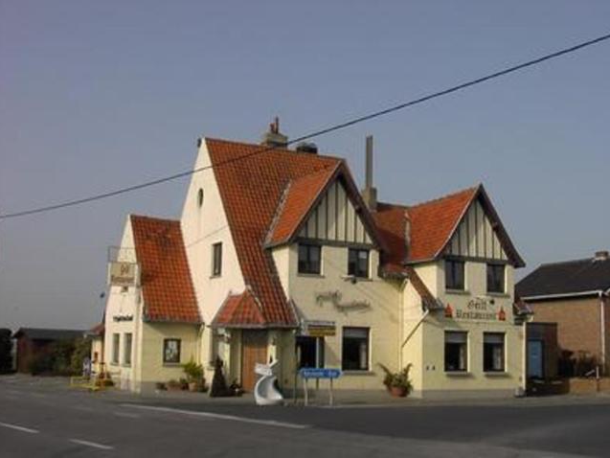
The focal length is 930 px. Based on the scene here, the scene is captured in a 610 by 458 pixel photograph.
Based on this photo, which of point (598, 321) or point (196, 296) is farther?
point (598, 321)

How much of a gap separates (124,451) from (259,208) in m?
23.5

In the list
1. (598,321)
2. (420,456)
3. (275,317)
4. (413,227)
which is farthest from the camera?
(598,321)

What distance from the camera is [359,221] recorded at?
121 feet

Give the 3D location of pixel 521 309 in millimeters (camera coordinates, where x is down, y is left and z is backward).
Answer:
(3363, -9101, -39005)

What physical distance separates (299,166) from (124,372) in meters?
11.7

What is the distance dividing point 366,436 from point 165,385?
19.6 m

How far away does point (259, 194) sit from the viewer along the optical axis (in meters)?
38.8

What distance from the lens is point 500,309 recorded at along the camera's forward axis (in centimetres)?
3844

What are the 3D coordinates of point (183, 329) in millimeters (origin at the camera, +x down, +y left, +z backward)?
(4134, 5024, -38310)

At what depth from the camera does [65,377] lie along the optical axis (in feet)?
167

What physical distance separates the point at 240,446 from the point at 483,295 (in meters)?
23.2

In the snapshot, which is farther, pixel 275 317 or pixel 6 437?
pixel 275 317

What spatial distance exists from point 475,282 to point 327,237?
6.51 metres

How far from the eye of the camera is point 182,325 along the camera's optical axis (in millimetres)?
38247

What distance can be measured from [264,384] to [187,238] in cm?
1178

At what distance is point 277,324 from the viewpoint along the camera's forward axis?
33.9 m

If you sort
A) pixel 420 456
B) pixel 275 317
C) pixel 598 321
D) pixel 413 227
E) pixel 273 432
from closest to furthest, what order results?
pixel 420 456 → pixel 273 432 → pixel 275 317 → pixel 413 227 → pixel 598 321

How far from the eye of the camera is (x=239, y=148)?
132 feet

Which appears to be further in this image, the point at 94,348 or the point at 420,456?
the point at 94,348

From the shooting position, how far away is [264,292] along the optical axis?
115 ft

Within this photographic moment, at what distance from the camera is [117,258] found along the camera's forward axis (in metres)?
40.9

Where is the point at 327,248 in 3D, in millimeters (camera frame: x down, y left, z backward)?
(767, -898, -36250)
